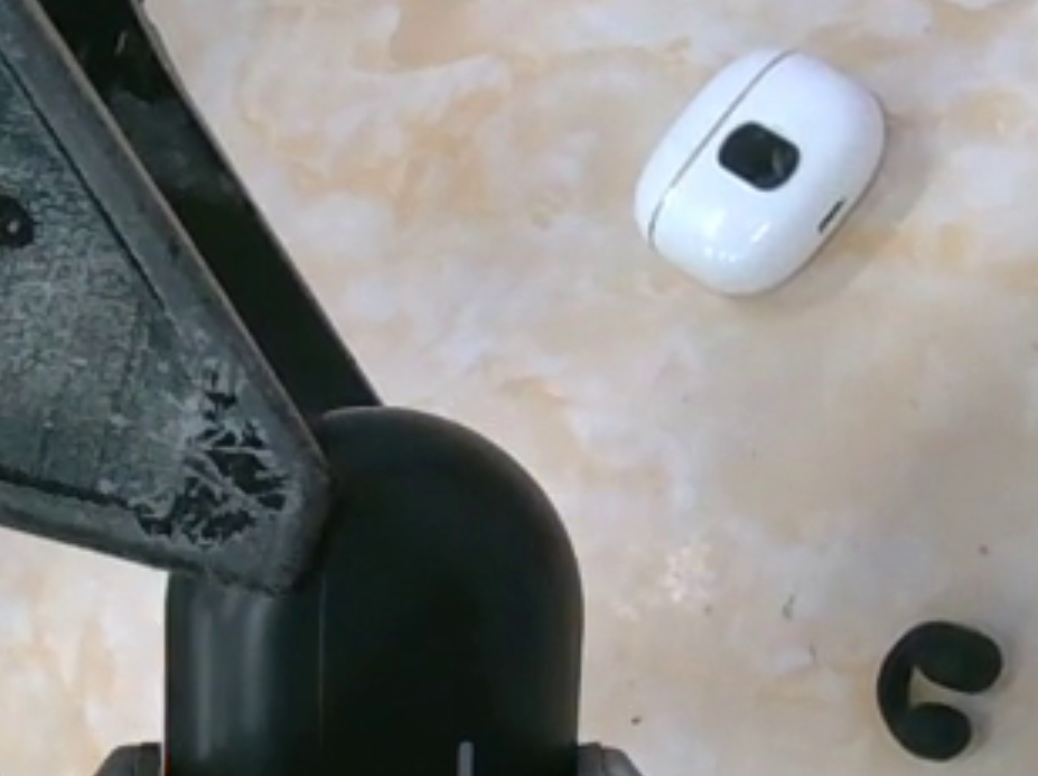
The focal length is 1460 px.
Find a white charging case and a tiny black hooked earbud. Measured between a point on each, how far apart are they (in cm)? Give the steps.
White charging case: at (757, 169), depth ≈ 31.3 cm
Tiny black hooked earbud: at (945, 656), depth ≈ 28.0 cm
Gap across the image ≈ 10.7 cm
Depth gap = 31.3 - 28.0 = 3.3 cm
Distance = sqrt(gap across the image^2 + depth gap^2) = sqrt(10.7^2 + 3.3^2) = 11.2 cm
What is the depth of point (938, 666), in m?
0.279
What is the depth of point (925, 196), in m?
0.317
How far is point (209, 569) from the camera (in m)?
0.125
